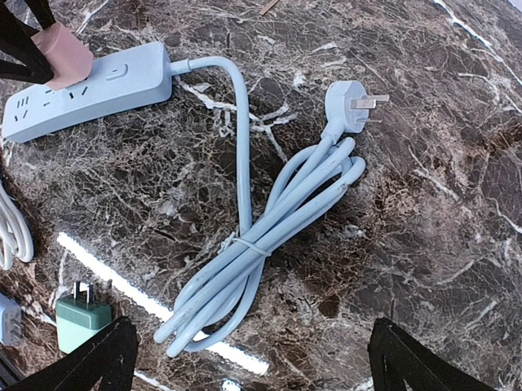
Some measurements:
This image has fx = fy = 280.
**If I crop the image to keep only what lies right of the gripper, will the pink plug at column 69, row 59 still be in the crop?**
no

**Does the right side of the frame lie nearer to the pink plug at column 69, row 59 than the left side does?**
no

